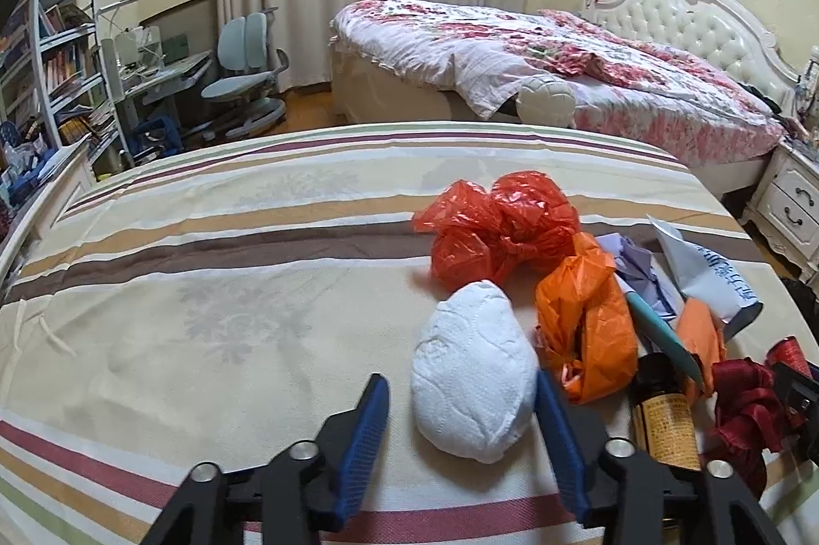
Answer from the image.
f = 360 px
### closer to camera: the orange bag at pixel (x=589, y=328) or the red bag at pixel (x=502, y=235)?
the orange bag

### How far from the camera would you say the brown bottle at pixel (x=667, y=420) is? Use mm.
~106 millimeters

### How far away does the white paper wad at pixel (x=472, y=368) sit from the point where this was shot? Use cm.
~10.6 centimeters

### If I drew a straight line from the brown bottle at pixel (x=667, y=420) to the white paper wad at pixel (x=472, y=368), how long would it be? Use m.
~0.075 meters

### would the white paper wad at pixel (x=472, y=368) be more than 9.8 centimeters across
no

